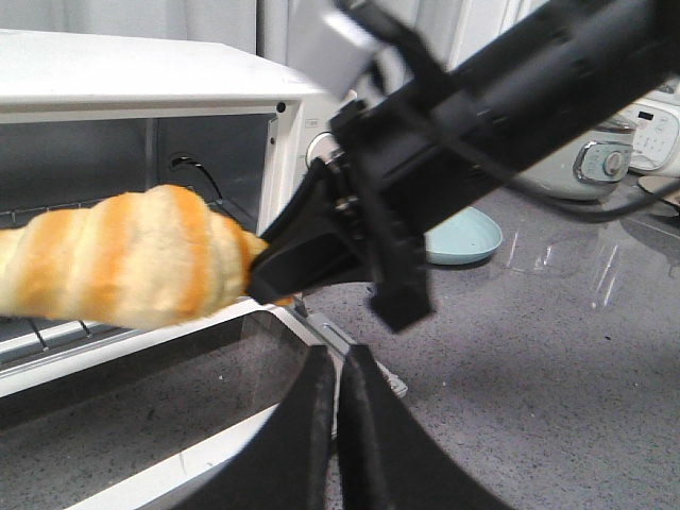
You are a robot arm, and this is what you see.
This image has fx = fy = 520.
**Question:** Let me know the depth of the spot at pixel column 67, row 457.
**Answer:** 0.319 m

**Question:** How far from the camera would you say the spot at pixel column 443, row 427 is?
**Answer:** 0.380 m

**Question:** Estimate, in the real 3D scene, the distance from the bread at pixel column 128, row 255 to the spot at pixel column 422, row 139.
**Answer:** 0.138 m

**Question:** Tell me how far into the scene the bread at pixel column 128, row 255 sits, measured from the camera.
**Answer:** 0.233 m

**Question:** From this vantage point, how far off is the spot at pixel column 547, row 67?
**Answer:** 0.204 m

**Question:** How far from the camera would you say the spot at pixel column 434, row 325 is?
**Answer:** 0.493 m

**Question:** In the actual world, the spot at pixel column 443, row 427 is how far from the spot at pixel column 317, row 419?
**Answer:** 0.328 m

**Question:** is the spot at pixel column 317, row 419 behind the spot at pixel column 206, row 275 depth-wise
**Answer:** no

